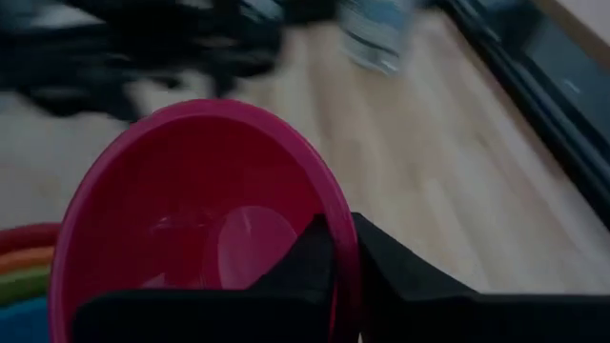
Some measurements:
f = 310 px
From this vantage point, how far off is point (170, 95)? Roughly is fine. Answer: 43 centimeters
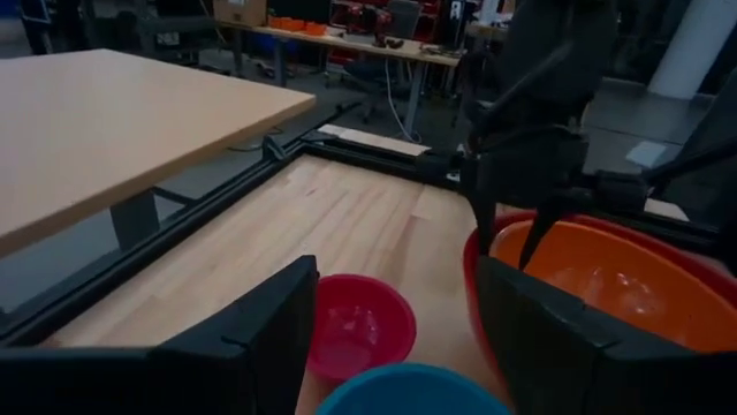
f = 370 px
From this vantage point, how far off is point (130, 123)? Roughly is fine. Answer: 68 centimeters
